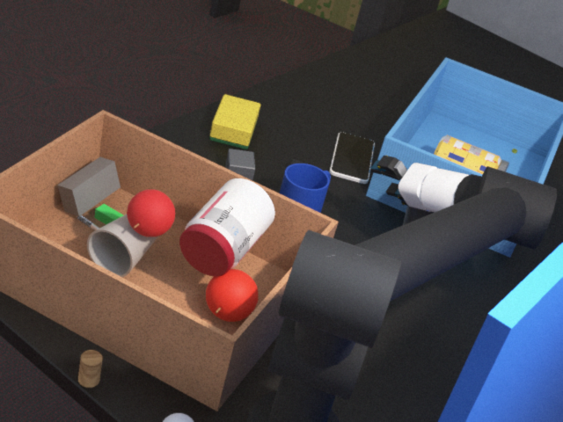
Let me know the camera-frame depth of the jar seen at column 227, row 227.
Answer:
Around 1.20 metres
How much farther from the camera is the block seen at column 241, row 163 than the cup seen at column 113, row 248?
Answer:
Around 0.21 metres
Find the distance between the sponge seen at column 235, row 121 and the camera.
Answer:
Around 1.61 metres
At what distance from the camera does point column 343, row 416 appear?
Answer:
Around 1.17 metres
